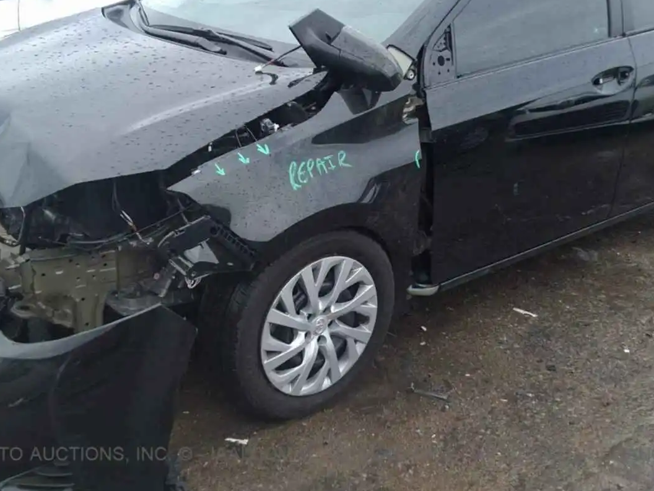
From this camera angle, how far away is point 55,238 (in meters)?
2.62

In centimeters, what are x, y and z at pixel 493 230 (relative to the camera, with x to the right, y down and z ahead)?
(68, -6, 352)

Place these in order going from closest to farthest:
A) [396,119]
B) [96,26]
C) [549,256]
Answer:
[396,119]
[96,26]
[549,256]

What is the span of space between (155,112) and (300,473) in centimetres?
128

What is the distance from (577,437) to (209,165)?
5.43ft

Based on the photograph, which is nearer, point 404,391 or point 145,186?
point 145,186

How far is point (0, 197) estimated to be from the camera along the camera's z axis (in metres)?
2.59

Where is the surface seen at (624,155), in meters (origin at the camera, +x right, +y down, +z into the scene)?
(1.35, -0.41, 3.92)

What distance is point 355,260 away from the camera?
306cm

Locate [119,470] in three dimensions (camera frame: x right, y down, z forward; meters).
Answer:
(-0.60, 0.65, 2.53)

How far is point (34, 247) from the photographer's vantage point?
2.62m

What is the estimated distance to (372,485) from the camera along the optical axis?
9.40ft

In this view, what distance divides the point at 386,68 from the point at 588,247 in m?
2.28

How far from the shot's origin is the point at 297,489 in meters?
2.83

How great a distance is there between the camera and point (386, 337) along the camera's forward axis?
3.69m

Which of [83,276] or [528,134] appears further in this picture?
[528,134]

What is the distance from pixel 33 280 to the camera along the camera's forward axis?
8.47 feet

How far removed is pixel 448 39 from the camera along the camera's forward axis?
3192 mm

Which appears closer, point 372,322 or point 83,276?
point 83,276

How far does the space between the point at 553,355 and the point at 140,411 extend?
1889mm

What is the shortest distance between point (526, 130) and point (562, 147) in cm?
27

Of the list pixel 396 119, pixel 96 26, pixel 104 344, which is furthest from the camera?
pixel 96 26

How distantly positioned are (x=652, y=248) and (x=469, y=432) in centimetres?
211
